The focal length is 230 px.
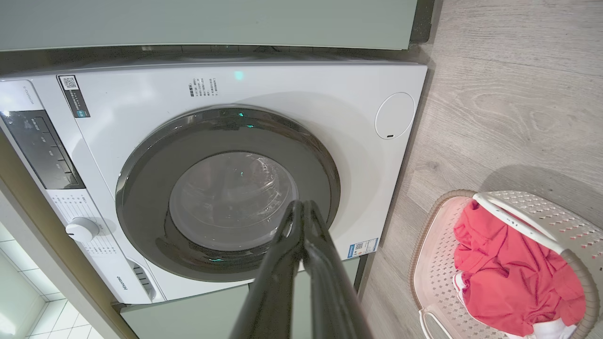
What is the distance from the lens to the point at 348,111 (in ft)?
1.714

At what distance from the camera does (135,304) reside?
0.648 m

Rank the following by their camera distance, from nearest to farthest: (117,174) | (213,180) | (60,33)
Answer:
(60,33) < (117,174) < (213,180)

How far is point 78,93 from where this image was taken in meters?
0.378

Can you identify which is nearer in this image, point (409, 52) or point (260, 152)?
point (260, 152)

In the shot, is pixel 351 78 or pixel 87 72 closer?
pixel 87 72

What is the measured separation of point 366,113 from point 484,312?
1.475ft

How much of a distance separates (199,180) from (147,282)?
0.330m

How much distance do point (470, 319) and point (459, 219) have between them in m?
0.200

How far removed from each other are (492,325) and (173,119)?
68.5 centimetres

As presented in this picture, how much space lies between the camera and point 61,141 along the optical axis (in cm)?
40.1

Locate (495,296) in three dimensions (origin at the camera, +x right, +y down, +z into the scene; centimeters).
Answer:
(33.5, 22.0, 38.0)

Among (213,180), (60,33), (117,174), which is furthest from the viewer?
(213,180)

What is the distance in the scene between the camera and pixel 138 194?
1.504 feet

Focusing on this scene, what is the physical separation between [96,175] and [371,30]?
62.0 cm

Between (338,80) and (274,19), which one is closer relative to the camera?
(274,19)

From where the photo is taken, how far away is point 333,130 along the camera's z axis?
0.534 meters

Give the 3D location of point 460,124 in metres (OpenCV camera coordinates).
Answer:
(0.350, -0.095, 0.497)

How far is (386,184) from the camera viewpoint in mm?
672

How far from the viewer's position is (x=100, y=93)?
38.7 cm

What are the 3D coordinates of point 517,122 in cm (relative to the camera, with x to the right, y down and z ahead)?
(38.1, -8.0, 39.1)

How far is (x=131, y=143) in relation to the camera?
1.416ft

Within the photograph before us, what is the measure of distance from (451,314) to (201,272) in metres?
0.578
